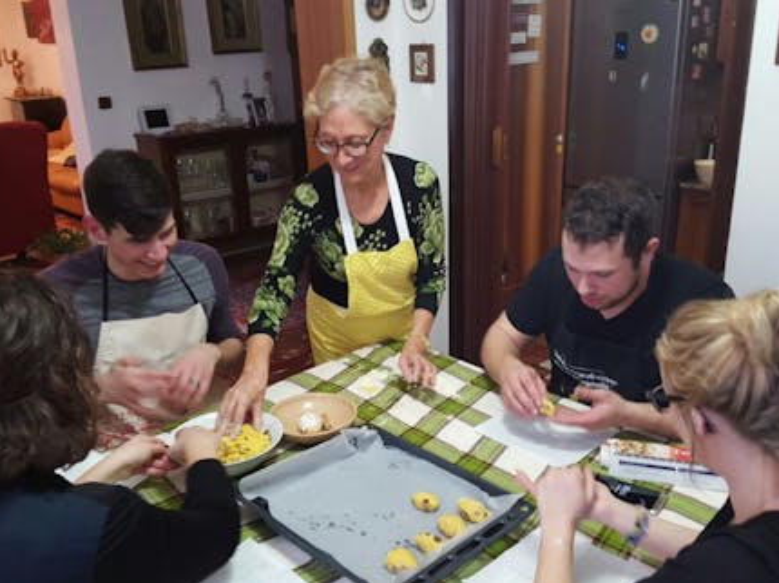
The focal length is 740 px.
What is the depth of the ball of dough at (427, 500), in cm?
122.2
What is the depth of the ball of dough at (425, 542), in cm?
112.5
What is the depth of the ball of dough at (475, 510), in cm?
119.7
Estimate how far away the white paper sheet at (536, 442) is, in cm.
145.3
